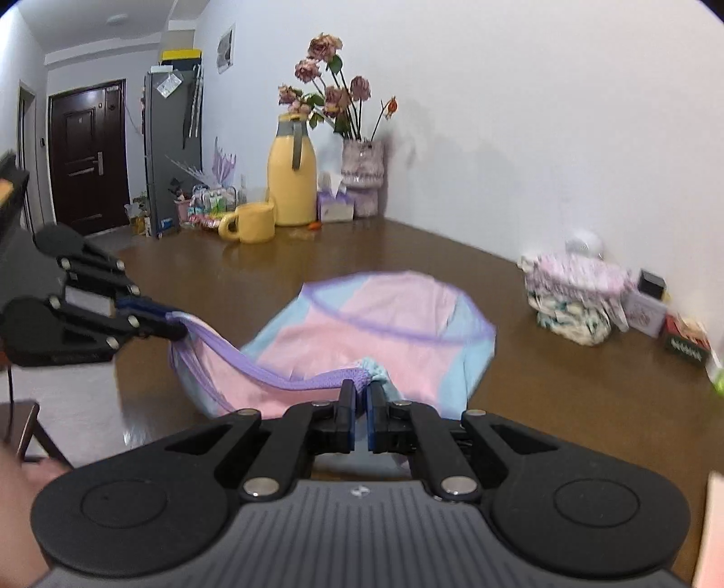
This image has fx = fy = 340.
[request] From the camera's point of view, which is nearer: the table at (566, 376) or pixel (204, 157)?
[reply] Pretty sure it's the table at (566, 376).
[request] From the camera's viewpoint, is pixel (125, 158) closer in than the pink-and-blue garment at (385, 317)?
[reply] no
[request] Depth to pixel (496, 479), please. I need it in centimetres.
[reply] Close to 6.3 centimetres.
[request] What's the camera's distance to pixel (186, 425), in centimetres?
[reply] Looks like 27.6 centimetres.
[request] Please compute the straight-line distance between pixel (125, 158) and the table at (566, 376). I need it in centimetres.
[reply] Roughly 483.3 centimetres.
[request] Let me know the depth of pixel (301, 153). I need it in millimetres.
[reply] Roughly 776 millimetres.
